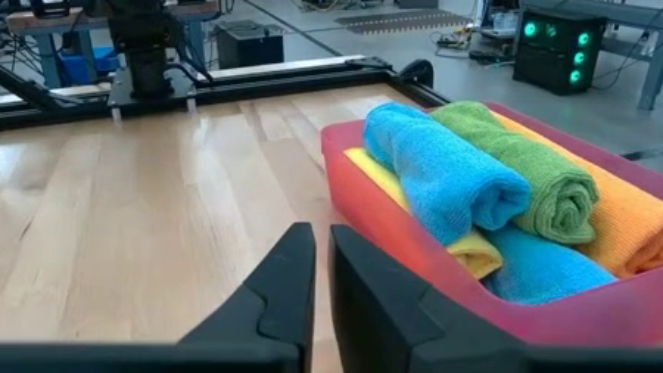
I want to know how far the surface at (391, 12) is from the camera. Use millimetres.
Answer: 5347
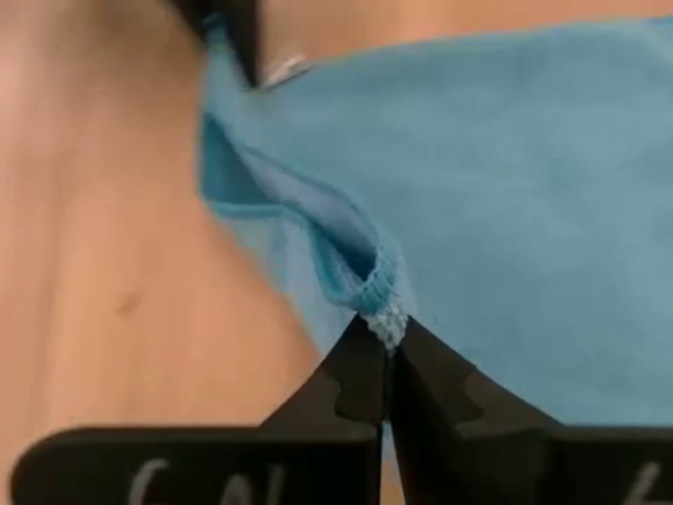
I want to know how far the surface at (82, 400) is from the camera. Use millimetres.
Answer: 171
